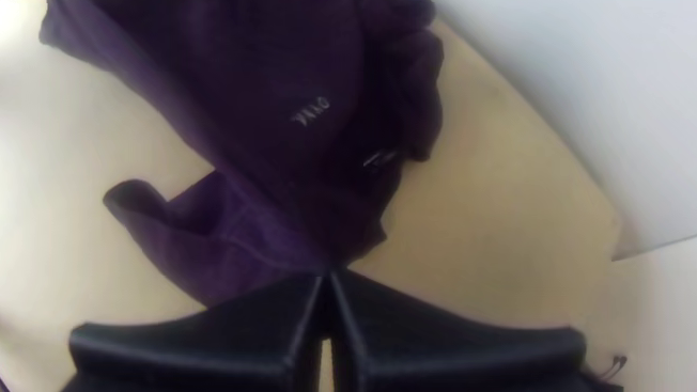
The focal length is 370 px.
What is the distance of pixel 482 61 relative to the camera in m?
0.503

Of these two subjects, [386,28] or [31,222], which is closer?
[31,222]

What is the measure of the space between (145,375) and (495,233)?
1.430ft

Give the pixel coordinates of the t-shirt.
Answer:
(266,115)

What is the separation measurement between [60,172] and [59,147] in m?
0.031

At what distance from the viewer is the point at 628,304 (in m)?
0.804

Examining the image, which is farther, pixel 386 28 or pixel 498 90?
pixel 498 90

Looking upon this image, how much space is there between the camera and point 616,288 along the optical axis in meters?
0.809

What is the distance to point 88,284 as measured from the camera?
291mm

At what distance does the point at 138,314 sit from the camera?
0.983 feet

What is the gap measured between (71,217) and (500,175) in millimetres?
510

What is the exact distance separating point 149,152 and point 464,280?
0.372 metres

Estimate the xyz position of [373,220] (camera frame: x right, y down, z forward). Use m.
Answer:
(0.025, 0.024, 0.365)

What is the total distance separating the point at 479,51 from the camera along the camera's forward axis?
2.278 ft

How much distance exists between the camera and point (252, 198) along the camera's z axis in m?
0.308

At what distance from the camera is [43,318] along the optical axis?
265 mm

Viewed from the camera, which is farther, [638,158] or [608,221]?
[638,158]

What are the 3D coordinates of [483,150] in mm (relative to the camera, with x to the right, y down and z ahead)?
(176, -58, 453)
